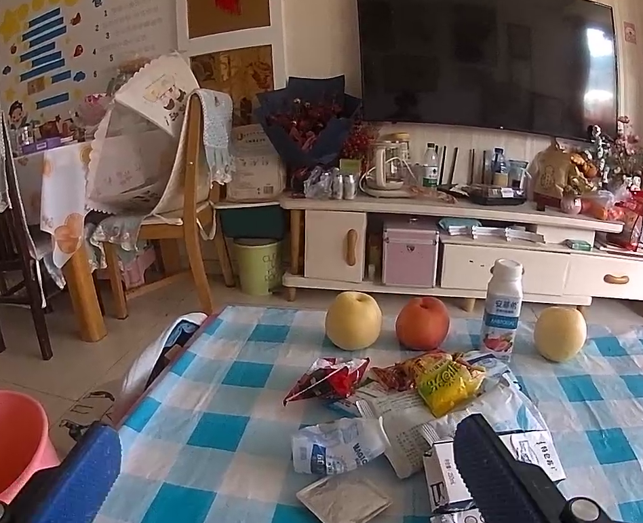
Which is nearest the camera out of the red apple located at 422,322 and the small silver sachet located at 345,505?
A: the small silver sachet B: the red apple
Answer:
A
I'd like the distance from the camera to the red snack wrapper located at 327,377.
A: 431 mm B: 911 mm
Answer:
A
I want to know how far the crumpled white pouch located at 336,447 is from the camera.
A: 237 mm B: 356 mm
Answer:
B
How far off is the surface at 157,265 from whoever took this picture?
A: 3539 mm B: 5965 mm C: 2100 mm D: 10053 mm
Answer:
C
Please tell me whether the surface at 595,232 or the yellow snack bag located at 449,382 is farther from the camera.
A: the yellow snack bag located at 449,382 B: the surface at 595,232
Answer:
B
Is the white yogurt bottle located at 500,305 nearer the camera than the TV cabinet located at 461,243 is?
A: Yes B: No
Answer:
A
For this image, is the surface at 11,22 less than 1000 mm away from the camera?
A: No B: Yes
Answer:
A
